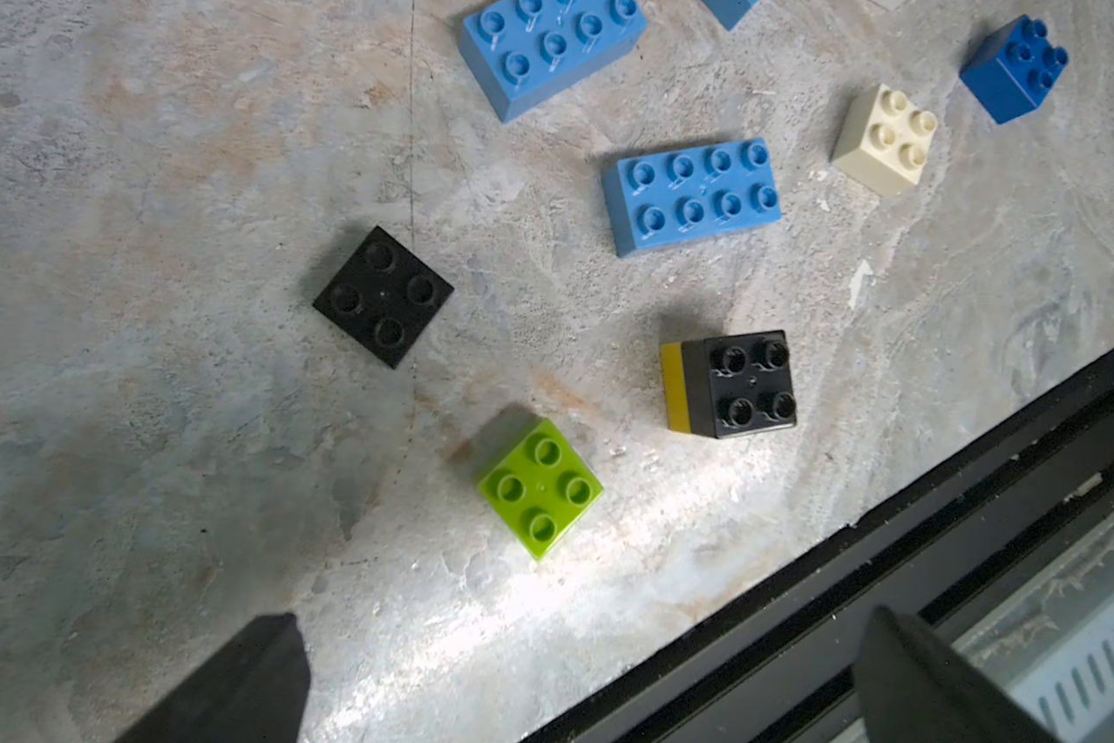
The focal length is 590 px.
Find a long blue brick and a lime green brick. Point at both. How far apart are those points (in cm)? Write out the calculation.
Long blue brick: at (551, 34), depth ≈ 20.8 cm
Lime green brick: at (540, 488), depth ≈ 19.4 cm
Offset across the image ≈ 14.7 cm
Depth offset = 20.8 - 19.4 = 1.4 cm
Total distance = √(offset across the image² + depth offset²) = √(14.7² + 1.4²) = 14.8 cm
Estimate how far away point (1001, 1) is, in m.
0.30
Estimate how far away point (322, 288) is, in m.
0.20
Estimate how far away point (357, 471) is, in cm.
19.8
